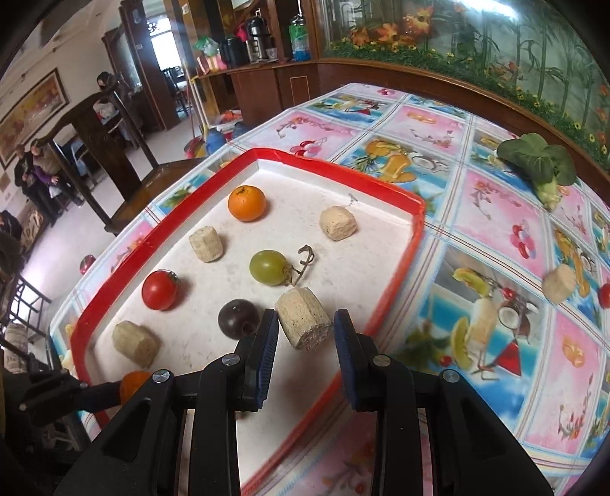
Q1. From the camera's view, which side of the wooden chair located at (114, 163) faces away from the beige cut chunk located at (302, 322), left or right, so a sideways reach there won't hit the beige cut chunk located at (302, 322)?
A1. Left.

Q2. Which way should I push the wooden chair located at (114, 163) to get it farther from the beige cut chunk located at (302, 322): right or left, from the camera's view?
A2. Left.

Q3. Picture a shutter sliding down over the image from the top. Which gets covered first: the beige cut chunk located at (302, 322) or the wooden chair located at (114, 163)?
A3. The wooden chair.

